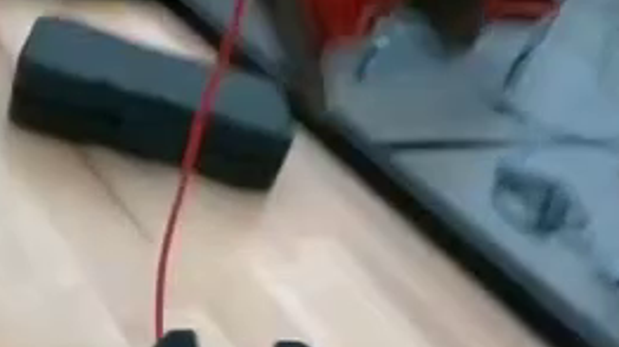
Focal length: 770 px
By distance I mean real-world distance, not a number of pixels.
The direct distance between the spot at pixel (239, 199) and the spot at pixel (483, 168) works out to 96 inches.
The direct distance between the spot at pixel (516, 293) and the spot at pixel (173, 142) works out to 8 inches.
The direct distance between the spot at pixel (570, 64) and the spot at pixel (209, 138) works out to 160 inches.
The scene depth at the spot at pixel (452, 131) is 118 inches.
